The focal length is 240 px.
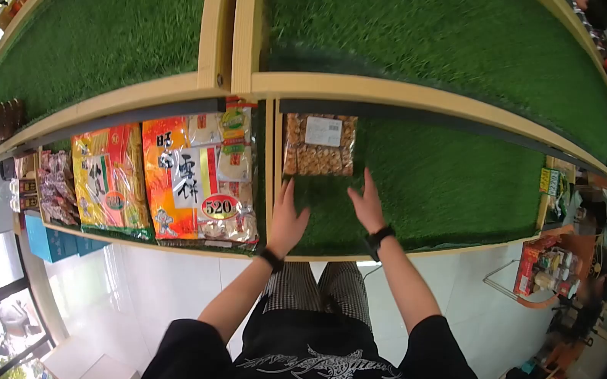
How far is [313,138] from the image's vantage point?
0.528 metres

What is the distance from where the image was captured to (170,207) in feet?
1.800

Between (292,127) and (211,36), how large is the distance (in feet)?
1.246

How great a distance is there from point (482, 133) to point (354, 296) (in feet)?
2.269

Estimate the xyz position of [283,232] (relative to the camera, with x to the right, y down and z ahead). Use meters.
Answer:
(-0.036, 0.079, 0.430)

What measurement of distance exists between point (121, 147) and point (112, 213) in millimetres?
224

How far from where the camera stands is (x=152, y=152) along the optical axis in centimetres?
52.9

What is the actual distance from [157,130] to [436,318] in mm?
733

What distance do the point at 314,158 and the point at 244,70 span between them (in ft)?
1.289

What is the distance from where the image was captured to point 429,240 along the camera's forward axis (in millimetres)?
652

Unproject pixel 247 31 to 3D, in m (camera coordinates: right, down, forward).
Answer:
(-0.043, -0.125, 0.151)

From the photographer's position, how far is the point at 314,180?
61.5cm

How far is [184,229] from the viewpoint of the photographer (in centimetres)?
56.0

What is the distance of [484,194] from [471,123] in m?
0.254

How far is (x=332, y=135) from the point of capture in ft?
1.729

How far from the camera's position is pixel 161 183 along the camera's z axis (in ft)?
1.766

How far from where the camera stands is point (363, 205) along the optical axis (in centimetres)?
48.5

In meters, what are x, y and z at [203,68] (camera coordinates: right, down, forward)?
(-0.078, -0.097, 0.156)
